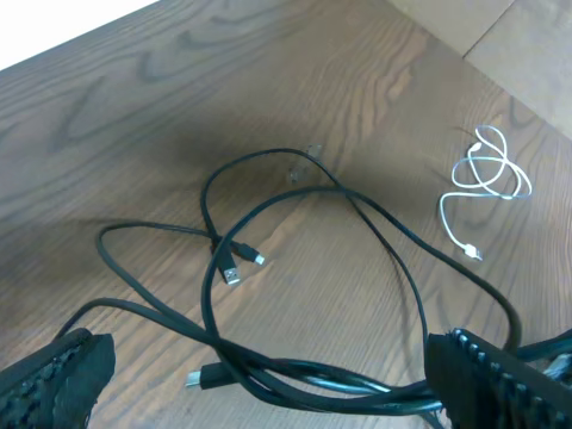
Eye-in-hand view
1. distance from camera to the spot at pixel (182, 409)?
311 mm, roughly.
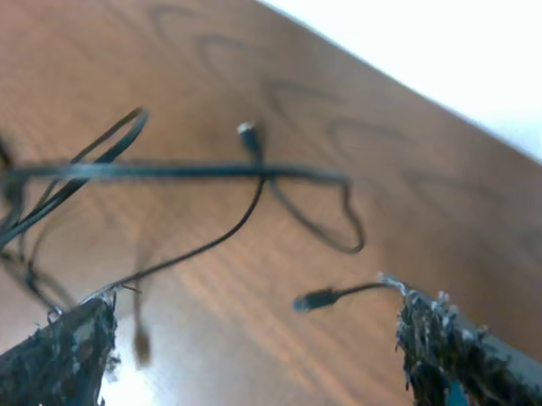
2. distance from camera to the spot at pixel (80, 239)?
383 mm, roughly.
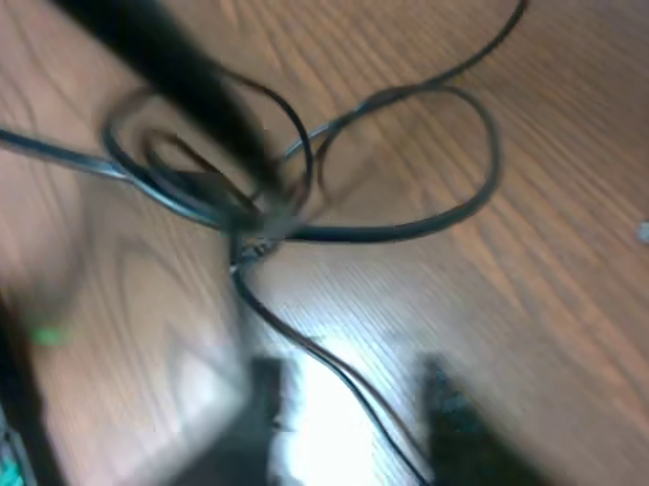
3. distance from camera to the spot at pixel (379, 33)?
341 mm, roughly.
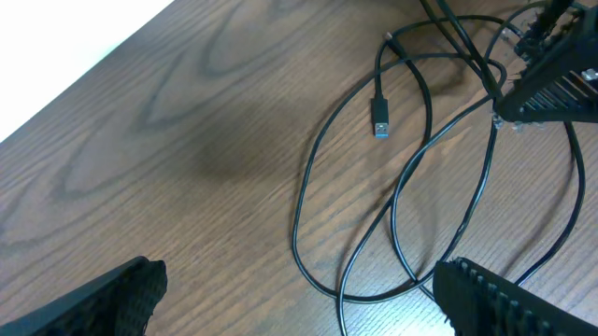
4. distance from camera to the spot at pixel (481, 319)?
74 mm, roughly.
